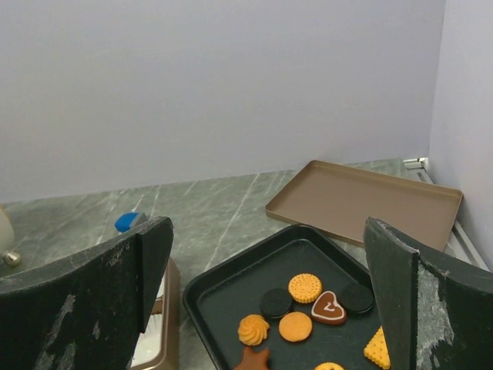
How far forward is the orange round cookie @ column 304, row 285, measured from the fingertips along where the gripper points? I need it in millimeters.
119 millimeters
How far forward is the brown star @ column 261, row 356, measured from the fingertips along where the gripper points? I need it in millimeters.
19 millimeters
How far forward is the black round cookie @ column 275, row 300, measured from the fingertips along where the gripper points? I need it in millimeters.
97 millimeters
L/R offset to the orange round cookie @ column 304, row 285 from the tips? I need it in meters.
Right 0.041 meters
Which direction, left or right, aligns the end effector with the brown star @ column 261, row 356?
Left
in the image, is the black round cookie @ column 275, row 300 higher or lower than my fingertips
Lower
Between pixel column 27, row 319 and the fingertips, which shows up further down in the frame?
Pixel column 27, row 319
